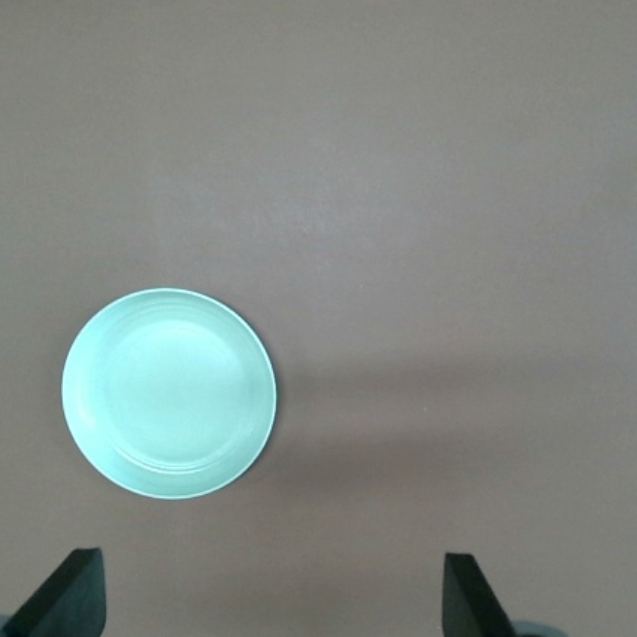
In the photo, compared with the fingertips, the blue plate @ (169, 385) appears higher.
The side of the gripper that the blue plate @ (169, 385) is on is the left.
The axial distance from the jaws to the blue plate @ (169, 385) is 391 mm.
